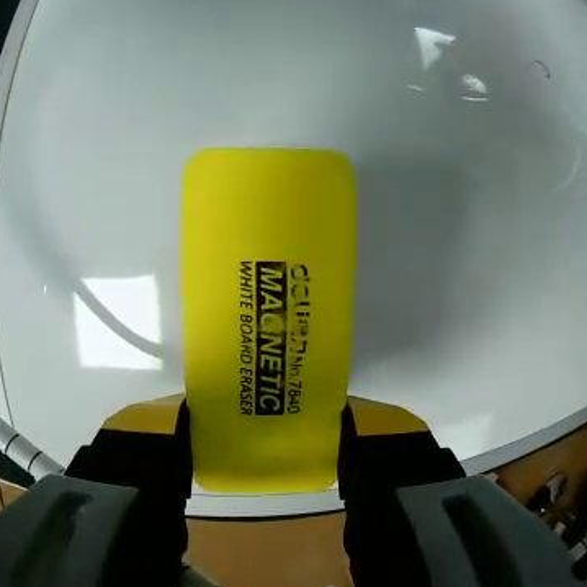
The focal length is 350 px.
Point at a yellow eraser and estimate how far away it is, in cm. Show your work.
Pixel: (268, 211)
Endpoints: (183, 320), (350, 320)
Apparent span = 350 - 183 = 167 px
Real span ≈ 4.3 cm
Depth = focal length * real span / apparent span = 350 * 4.3 / 167 = 9.0 cm
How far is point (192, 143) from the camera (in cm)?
15.0
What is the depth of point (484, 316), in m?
0.16
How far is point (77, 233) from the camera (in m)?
0.15
